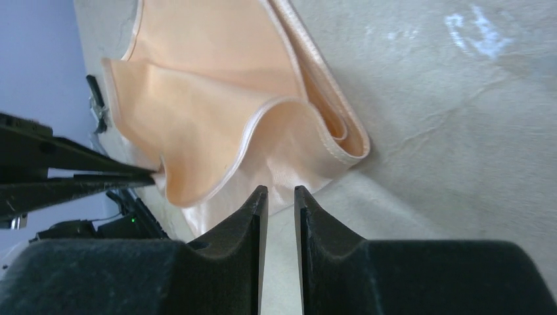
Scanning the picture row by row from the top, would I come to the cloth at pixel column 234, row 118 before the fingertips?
Yes.

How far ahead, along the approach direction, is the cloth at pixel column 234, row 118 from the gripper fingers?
6.5 centimetres more.

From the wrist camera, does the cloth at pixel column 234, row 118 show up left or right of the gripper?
The cloth at pixel column 234, row 118? left.

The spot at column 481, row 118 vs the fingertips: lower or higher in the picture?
In the picture, the spot at column 481, row 118 appears higher than the fingertips.

